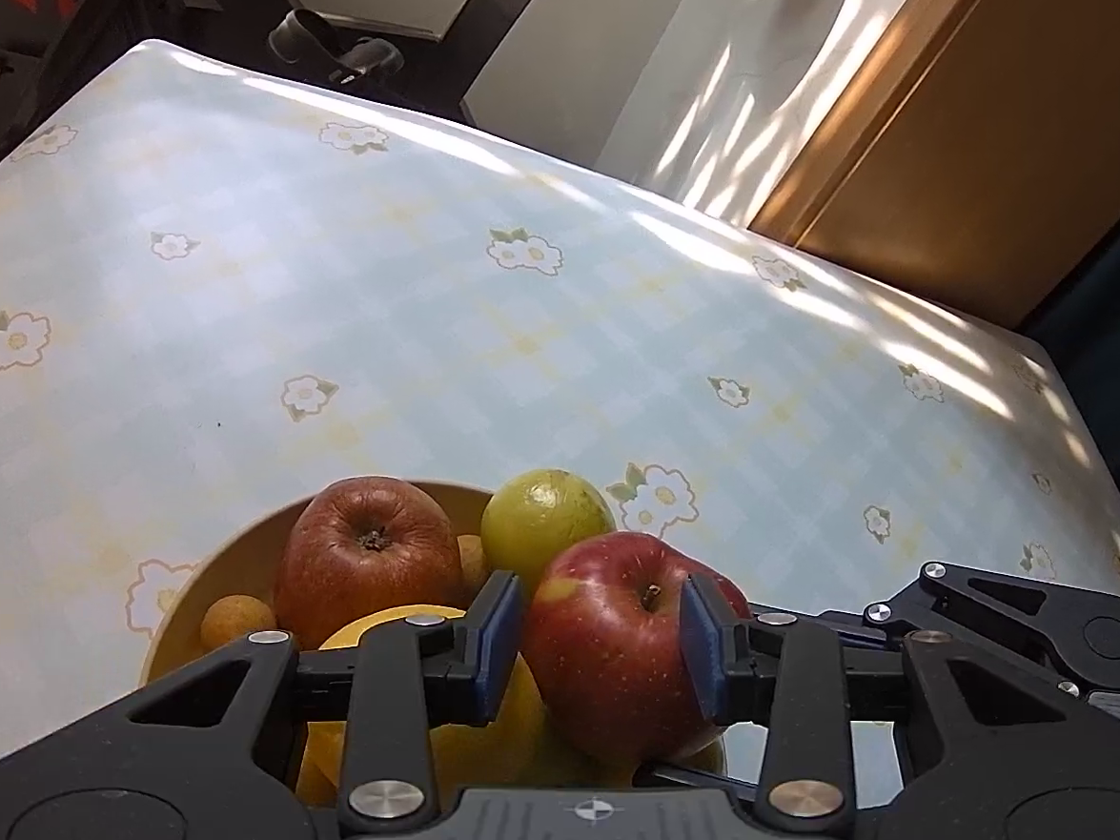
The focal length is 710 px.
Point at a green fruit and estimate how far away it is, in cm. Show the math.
Pixel: (543, 520)
Edge pixels: (488, 565), (588, 482)
Span in the image = sqrt((588 - 488)^2 + (565 - 482)^2) = 130 px
Real span ≈ 4.3 cm
Distance = focal length * real span / span in the image = 710 * 4.3 / 130 = 23.5 cm
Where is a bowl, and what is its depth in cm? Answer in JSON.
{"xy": [176, 634], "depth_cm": 18.2}
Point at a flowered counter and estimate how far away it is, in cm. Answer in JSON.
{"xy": [419, 310], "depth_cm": 33.8}
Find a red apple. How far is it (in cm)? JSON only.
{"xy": [624, 648], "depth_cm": 15.4}
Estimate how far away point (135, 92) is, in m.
0.350
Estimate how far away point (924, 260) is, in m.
0.600
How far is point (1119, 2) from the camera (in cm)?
36.8
